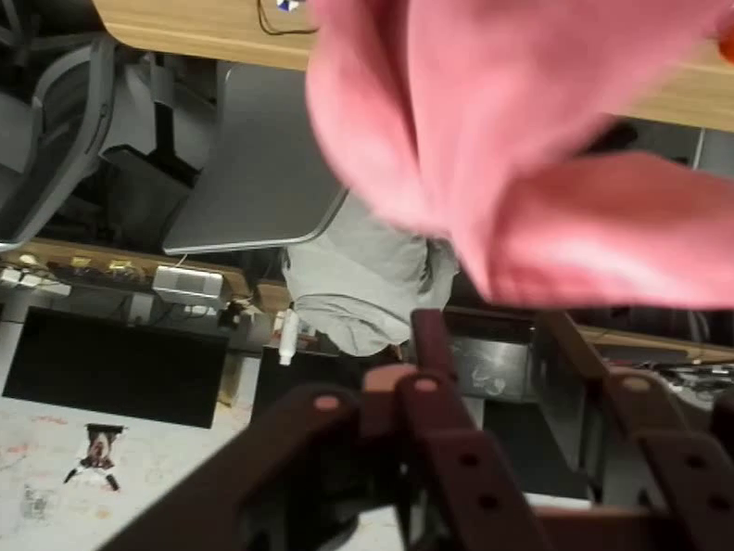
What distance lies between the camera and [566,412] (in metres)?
0.151

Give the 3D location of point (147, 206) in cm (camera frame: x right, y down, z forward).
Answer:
(-87.0, -27.5, 269.8)

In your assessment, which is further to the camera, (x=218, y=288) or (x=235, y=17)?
(x=218, y=288)

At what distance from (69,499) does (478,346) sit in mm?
1736

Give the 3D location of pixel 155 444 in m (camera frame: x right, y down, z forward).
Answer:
(-0.869, 0.694, 2.805)

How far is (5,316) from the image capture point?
2.813 metres

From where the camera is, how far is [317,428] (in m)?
0.113

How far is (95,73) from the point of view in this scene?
1690mm

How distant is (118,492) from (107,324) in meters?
0.679

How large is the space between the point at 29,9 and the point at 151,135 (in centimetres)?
99.6

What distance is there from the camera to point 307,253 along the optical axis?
1.704m

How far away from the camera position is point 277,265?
2607 mm

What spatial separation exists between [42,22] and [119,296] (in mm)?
1101

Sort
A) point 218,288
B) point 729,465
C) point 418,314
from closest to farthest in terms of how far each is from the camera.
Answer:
point 729,465 → point 418,314 → point 218,288

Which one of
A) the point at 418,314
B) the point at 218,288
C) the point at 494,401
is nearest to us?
the point at 418,314

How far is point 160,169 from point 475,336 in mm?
1475

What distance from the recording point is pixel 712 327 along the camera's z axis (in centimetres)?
291.6

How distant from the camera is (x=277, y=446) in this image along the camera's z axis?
10.7 cm

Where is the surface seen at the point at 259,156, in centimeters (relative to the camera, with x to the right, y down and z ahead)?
(-24.5, -27.1, 154.0)

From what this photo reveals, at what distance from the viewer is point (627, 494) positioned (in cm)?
11.3

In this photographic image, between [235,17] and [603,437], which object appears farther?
[235,17]

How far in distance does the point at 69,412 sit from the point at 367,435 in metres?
3.000

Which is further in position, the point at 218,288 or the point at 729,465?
the point at 218,288
